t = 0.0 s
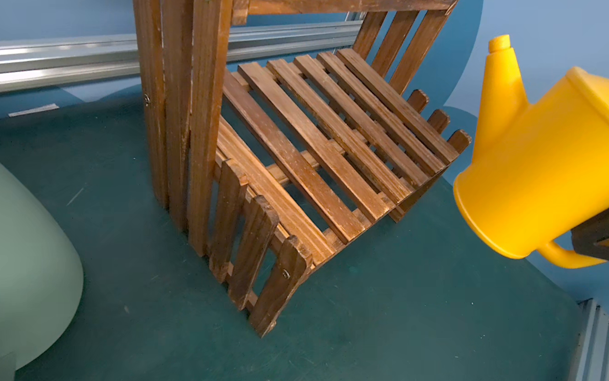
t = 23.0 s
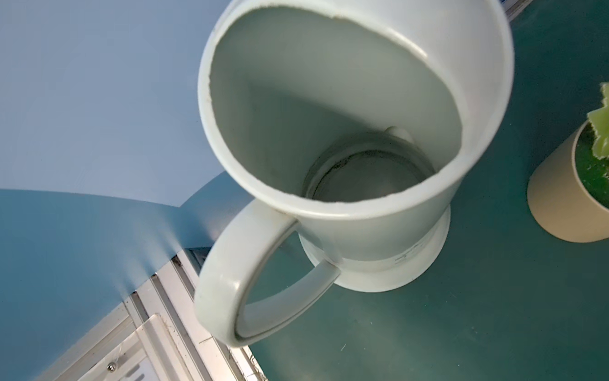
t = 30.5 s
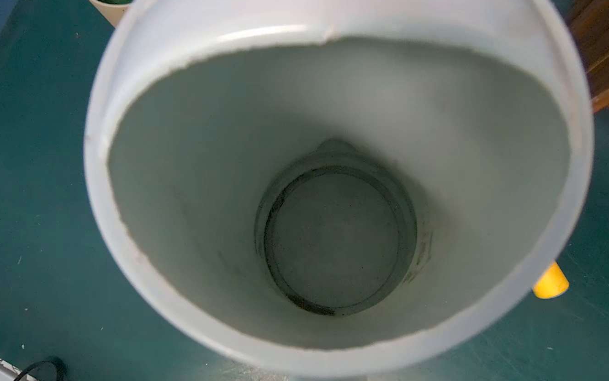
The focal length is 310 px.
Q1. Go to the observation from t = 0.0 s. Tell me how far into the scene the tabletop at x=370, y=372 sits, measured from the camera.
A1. 33.0cm.

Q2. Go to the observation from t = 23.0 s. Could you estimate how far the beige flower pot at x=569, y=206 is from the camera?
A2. 20.5cm.

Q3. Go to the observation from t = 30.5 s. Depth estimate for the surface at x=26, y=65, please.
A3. 32.5cm.

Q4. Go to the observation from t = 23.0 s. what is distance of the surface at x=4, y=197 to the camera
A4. 19.3cm.

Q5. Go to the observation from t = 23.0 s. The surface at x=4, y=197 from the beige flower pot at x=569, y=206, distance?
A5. 36.5cm.

